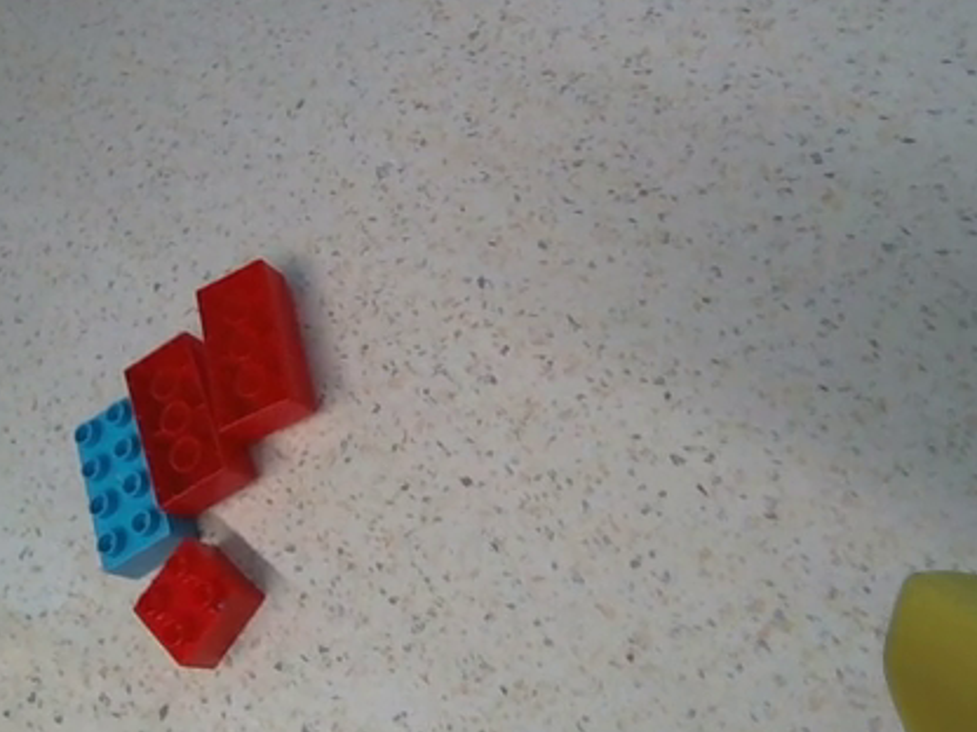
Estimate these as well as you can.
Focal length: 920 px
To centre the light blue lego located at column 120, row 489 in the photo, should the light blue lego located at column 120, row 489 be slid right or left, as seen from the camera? right
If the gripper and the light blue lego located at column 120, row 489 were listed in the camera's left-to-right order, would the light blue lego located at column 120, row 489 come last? no
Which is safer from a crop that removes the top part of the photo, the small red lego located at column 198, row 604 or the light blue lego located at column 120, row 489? the small red lego
